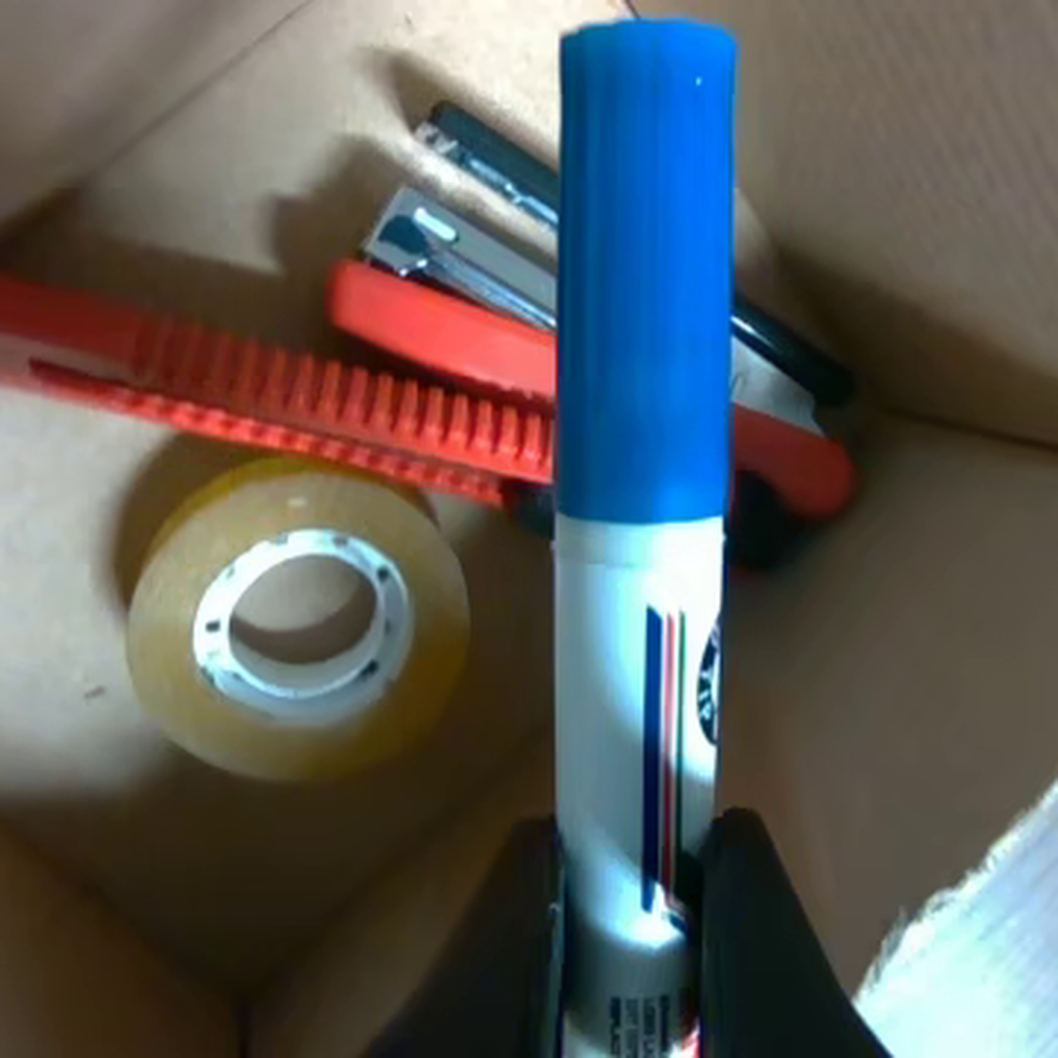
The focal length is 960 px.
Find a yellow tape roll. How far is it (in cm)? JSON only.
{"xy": [274, 718], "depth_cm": 16.8}
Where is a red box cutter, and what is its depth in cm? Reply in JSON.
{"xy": [451, 430], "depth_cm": 15.4}
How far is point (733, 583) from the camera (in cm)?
20.1
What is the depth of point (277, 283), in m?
0.17
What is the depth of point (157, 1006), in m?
0.17
